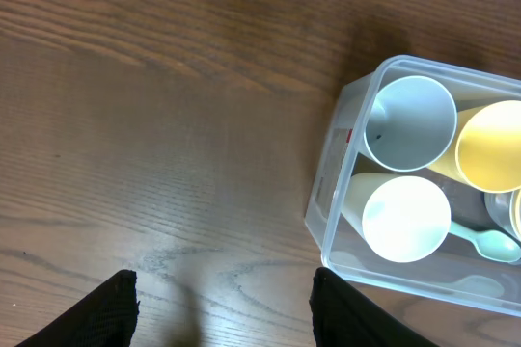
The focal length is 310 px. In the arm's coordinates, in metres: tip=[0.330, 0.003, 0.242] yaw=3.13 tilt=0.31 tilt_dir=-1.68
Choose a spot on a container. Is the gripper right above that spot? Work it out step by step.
Container: at (497, 283)
Spot straight below the gripper: (209, 171)
Error right in the picture ≈ 0.339 m
Error up in the picture ≈ -0.132 m
Picture right, in the arm's axes = (cos(yaw), sin(yaw)) = (cos(3.13), sin(3.13)) = (-1.000, 0.012)
Picture up, in the arm's axes = (-sin(yaw), cos(yaw)) = (-0.012, -1.000)
Move = error right × picture right + error up × picture up = 0.339 × (-1.000, 0.012) + (-0.132) × (-0.012, -1.000) = (-0.337, 0.136) m
Target = tip + move = (0.330, 0.003) + (-0.337, 0.136) = (-0.007, 0.139) m
Distance to move = √((-0.337)² + 0.136²) = 0.363 m
Lined up (within 0.02 m)? 0.363 ≥ 0.02, so no
